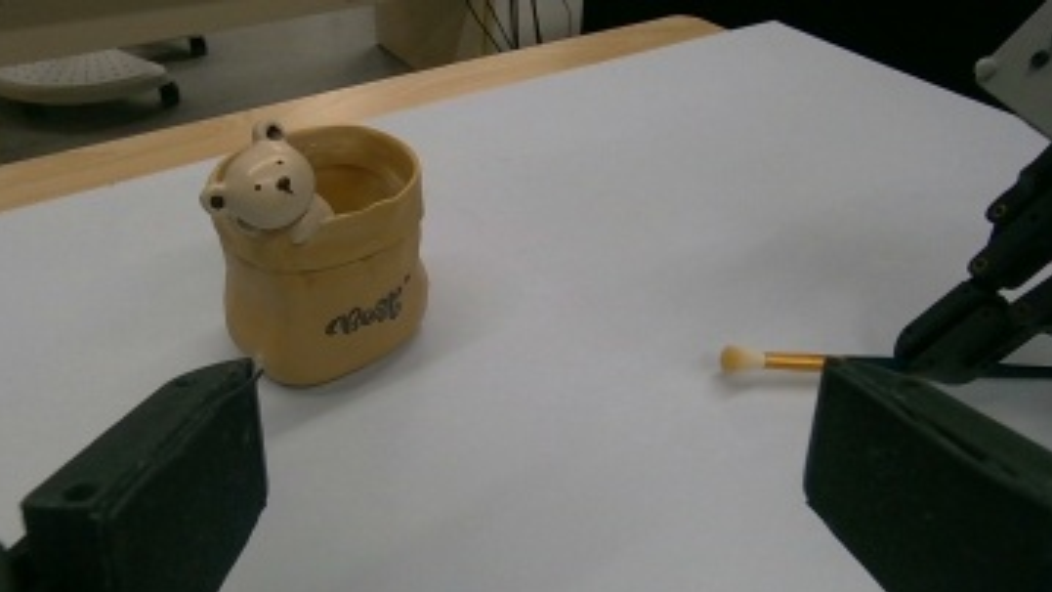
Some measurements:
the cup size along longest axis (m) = 0.102
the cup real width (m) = 0.072
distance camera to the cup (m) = 0.222
